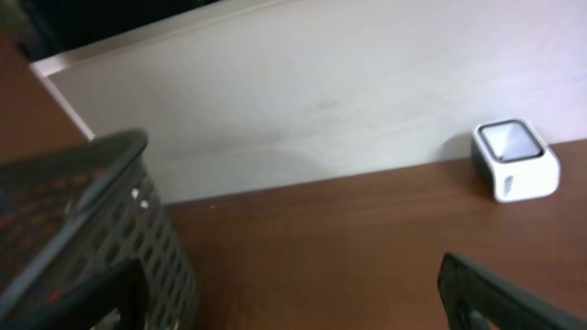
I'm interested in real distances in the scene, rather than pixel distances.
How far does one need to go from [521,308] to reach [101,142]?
455 millimetres

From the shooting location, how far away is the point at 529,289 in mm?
370

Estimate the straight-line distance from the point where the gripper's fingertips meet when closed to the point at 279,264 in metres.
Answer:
0.438

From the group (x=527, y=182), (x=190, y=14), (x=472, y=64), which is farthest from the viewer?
(x=190, y=14)

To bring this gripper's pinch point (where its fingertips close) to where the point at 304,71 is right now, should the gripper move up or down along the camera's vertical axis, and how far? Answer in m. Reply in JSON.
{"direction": "up", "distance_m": 0.207}

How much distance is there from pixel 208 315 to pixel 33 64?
0.627 meters

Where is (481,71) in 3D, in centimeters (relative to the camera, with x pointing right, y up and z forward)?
(32.0, 16.4, 50.8)

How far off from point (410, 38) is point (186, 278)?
0.521 meters

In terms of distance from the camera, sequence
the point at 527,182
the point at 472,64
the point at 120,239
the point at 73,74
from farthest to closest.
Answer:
the point at 73,74
the point at 472,64
the point at 527,182
the point at 120,239

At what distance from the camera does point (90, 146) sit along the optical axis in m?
0.398

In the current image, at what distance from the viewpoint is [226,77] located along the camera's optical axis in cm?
57.0

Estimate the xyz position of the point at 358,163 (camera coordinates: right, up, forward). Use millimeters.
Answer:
(136, 5, 643)

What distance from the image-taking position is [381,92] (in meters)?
0.550

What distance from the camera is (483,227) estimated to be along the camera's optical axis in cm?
46.0

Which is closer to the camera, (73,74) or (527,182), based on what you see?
(527,182)

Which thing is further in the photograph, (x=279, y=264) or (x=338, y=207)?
(x=338, y=207)

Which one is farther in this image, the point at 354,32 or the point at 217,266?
the point at 217,266

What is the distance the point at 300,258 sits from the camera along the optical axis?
50.8cm

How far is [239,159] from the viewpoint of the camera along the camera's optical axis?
2.210 ft

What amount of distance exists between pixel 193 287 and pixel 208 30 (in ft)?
1.424

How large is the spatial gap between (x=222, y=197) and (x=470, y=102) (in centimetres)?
56.7

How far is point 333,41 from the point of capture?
510mm

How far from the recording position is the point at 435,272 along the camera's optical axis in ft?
1.384

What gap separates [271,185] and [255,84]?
9.58 inches

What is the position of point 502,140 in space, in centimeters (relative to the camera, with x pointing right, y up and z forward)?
(34.8, 4.3, 49.6)

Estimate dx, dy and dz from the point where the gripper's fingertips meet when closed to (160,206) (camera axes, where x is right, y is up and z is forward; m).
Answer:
(-0.176, -0.020, 0.294)

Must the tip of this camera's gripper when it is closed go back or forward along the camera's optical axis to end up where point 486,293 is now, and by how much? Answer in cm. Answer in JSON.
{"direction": "back", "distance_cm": 2.4}
